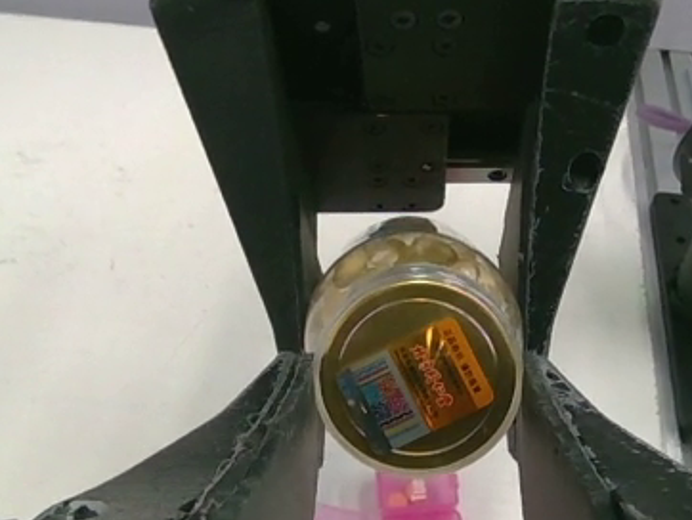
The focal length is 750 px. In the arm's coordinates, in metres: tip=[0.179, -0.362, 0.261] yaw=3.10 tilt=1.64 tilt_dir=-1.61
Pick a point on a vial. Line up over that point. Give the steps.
Vial: pixel (413, 324)
Spot straight below the gripper: (421, 373)
Gap right in the image ≈ -0.002 m
Gap up in the image ≈ -0.002 m
Image right, in the arm's axes = (cos(yaw), sin(yaw)) = (cos(3.10), sin(3.10)) = (-0.999, 0.042)
Image up, in the arm's axes = (-sin(yaw), cos(yaw)) = (-0.042, -0.999)
Move = gap right × image right + gap up × image up = -0.002 × (-0.999, 0.042) + (-0.002) × (-0.042, -0.999) = (0.002, 0.002) m
Target = tip + move = (0.179, -0.362) + (0.002, 0.002) = (0.181, -0.360) m
Length of the move = √(0.002² + 0.002²) = 0.003 m
Lined up to begin with (within 0.02 m)? 0.003 < 0.02, so yes
